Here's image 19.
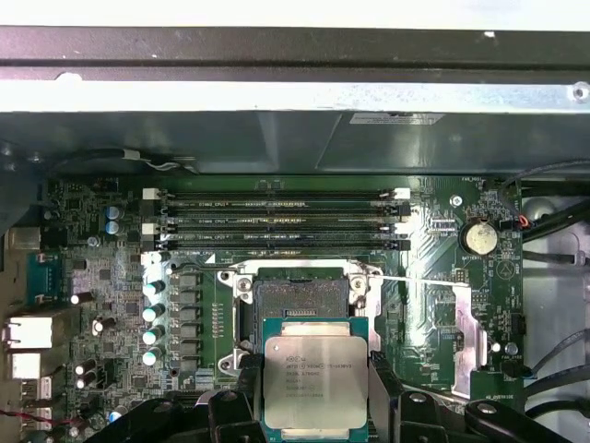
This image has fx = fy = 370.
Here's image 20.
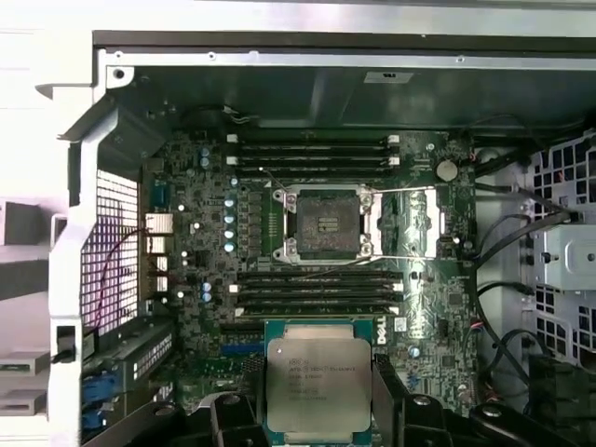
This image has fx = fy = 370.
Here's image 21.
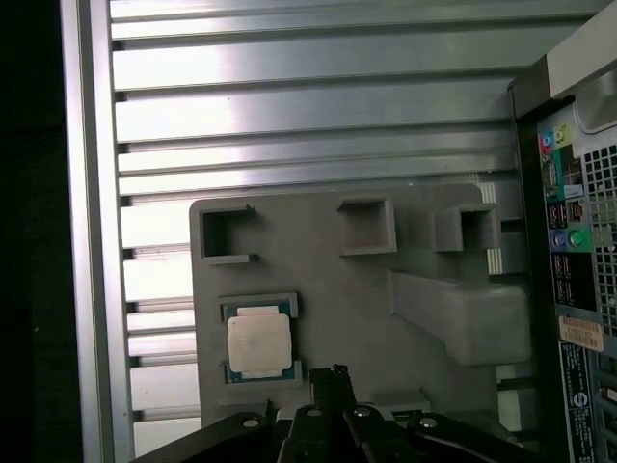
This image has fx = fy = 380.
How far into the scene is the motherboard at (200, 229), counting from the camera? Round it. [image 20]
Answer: about 34 centimetres
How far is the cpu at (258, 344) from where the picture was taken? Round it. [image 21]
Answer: about 26 centimetres
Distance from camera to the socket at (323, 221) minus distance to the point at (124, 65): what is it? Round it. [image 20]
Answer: about 15 centimetres
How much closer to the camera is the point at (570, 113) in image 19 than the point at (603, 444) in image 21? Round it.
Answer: 18 centimetres
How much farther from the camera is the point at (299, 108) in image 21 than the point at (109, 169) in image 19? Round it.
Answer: 8 centimetres
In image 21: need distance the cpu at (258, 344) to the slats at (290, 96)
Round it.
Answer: about 18 centimetres
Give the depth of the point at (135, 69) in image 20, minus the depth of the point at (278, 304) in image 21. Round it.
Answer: -7 centimetres
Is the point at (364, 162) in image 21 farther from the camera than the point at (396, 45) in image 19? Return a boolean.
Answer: true
